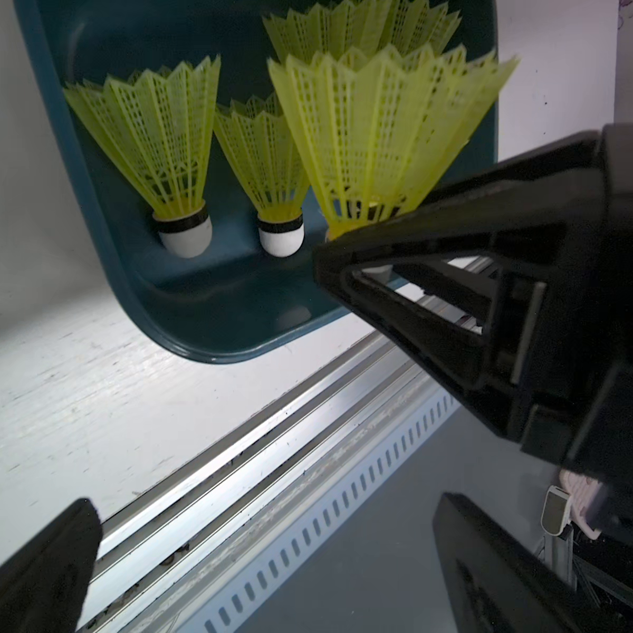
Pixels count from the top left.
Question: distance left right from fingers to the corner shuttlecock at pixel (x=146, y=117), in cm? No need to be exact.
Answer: 5 cm to the left.

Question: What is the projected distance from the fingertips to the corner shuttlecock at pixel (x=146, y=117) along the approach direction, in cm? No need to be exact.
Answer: 9 cm.

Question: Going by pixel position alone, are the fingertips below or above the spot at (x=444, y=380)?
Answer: Below.

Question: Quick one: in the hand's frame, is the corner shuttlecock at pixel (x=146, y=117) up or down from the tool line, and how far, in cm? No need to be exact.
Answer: 9 cm up.

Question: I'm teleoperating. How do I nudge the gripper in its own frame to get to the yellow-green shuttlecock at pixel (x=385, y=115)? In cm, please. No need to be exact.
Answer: 3 cm to the right, 9 cm up, 6 cm forward.

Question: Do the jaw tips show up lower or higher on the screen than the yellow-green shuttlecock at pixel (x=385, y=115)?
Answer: Lower.

